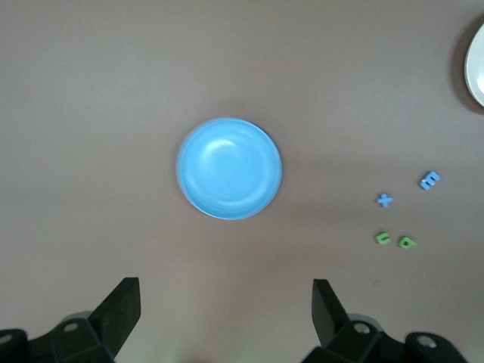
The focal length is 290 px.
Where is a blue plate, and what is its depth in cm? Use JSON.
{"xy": [229, 168], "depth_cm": 59.2}
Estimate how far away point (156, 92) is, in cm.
56.5
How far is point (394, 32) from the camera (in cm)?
55.1
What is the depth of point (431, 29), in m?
0.551
